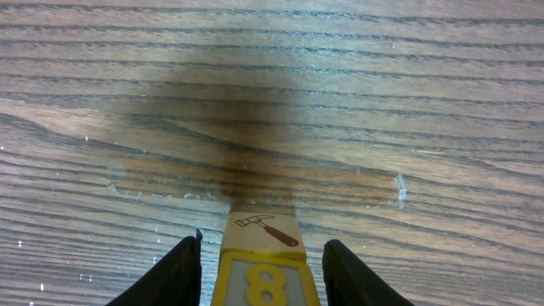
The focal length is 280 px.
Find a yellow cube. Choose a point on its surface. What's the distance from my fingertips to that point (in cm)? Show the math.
Where the fingertips would meet: at (268, 253), depth: about 9.5 cm
Yellow cube: at (261, 280), depth: about 7.6 cm
Forward = object depth - fingertip depth = 7.6 - 9.5 = -1.9 cm
Right of the fingertips: about -0.2 cm
Down from the fingertips: about 0.1 cm
Distance = sqrt(forward^2 + right^2 + down^2) = sqrt((-1.9)^2 + (-0.2)^2 + 0.1^2) = 1.9 cm
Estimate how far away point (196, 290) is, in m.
0.090
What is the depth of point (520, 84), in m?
0.118
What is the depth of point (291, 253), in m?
0.090
